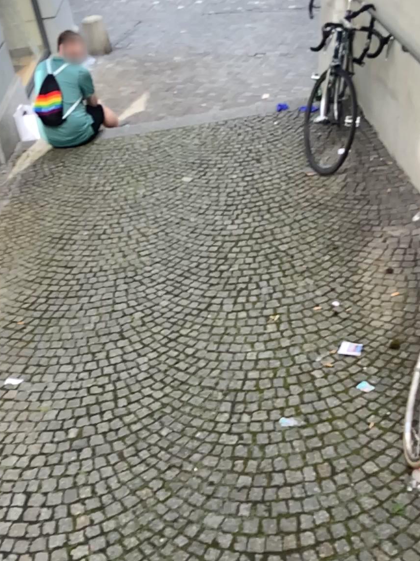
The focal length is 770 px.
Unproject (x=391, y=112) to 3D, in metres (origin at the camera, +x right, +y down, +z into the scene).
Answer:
(1.14, -1.05, 4.92)

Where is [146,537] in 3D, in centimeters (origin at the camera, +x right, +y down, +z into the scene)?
(-23, 91, 271)

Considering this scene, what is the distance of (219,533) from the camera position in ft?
8.79

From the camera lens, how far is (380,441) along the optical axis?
2953mm

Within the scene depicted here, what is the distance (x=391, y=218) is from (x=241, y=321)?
4.11 ft

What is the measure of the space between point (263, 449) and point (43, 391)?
3.69 ft

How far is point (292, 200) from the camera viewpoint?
16.3 ft

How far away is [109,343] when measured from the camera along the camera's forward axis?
384 centimetres

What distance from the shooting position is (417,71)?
4.27 meters

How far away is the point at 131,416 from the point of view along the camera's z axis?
331cm

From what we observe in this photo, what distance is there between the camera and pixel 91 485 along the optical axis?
2.97m

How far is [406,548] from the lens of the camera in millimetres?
2480

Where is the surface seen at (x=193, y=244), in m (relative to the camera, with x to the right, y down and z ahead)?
(-0.10, -0.22, 4.66)

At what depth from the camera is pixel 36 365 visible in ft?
12.3
